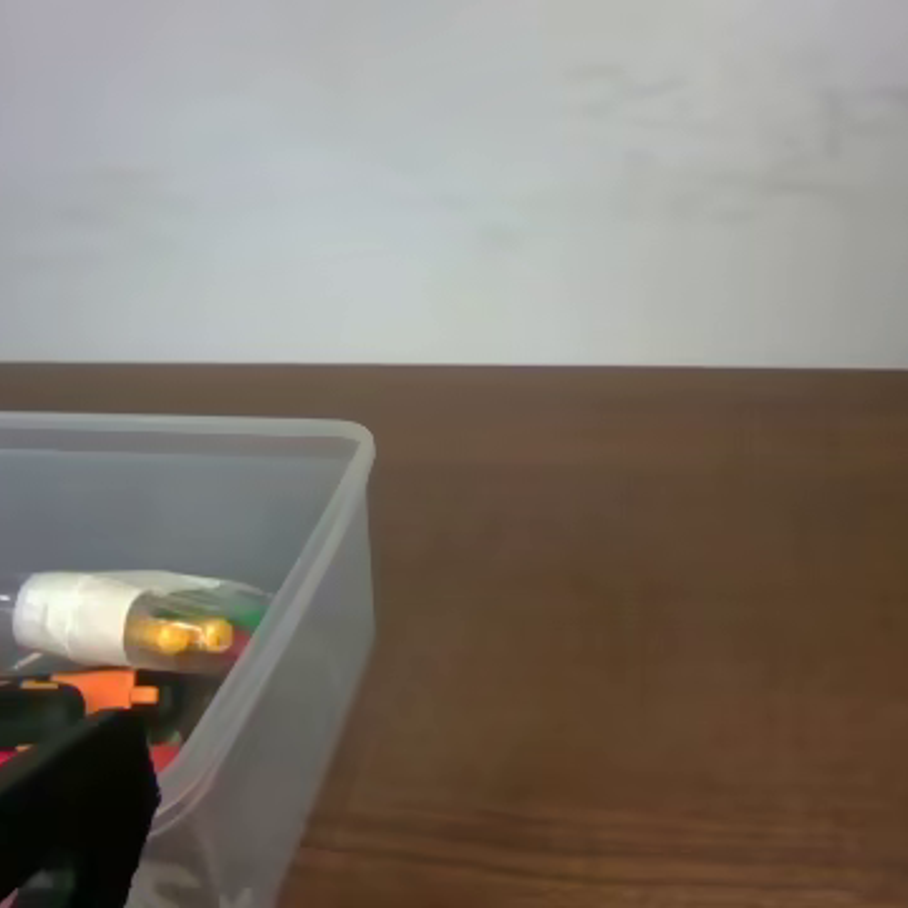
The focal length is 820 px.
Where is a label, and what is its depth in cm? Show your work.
Position in the image: (74, 606)
Edge pixels: (66, 656), (84, 574)
Span in pixels = sqrt((84 - 66)^2 + (656 - 574)^2) = 84 px
Physical span ≈ 3.0 cm
Distance = focal length * physical span / span in pixels = 820 * 3.0 / 84 = 29.3 cm
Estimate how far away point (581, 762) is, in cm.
30.5
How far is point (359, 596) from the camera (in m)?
0.33
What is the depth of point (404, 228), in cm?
58.7
